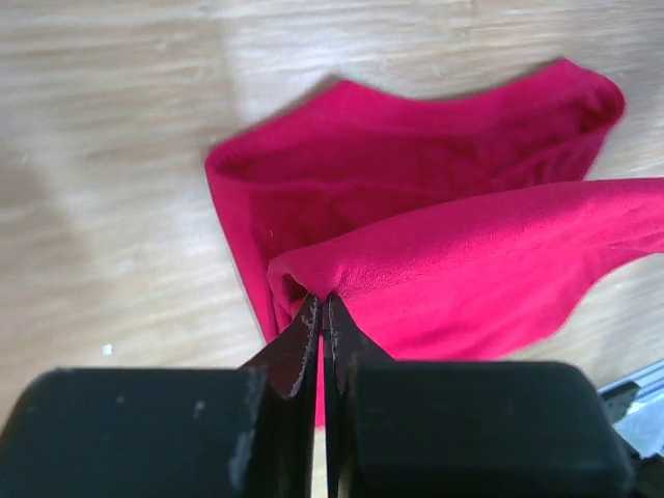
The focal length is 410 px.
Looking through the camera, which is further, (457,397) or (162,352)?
(162,352)

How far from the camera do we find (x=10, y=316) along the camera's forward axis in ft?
0.62

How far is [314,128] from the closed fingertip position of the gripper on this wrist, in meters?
0.09

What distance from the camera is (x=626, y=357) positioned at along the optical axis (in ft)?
1.57

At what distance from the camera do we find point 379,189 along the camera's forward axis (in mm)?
223

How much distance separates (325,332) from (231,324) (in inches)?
5.78

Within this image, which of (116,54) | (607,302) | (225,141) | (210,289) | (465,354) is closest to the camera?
(116,54)

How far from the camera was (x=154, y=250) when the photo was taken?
0.659ft

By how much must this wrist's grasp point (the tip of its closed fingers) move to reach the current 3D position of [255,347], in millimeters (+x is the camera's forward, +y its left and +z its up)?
(106, 45, -42)

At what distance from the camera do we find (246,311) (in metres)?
0.24

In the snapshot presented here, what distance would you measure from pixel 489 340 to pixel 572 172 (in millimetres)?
131

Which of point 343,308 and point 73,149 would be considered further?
point 73,149

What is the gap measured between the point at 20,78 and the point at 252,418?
0.18m

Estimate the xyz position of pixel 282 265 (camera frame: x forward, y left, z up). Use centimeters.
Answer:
(16.1, 2.0, -0.5)

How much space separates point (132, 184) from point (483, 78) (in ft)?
0.62

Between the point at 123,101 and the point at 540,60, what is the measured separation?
220mm

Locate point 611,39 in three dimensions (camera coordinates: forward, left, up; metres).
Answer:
(0.243, -0.168, 0.127)

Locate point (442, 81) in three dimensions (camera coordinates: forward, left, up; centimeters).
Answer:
(21.4, -5.8, 9.0)

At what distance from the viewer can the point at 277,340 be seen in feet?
0.33

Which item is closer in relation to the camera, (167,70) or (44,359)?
(167,70)

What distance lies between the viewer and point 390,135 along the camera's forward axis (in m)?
0.22

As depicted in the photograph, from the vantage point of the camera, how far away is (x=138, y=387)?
3.3cm

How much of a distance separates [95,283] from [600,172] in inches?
13.27

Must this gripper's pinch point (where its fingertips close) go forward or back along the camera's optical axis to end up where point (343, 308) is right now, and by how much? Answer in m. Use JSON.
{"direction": "back", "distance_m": 0.019}

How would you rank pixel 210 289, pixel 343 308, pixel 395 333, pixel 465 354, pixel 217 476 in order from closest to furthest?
pixel 217 476, pixel 343 308, pixel 210 289, pixel 395 333, pixel 465 354

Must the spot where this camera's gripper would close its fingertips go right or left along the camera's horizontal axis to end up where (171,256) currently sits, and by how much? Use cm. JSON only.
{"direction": "left", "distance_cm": 7.8}

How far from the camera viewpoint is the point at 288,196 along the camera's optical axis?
207 millimetres
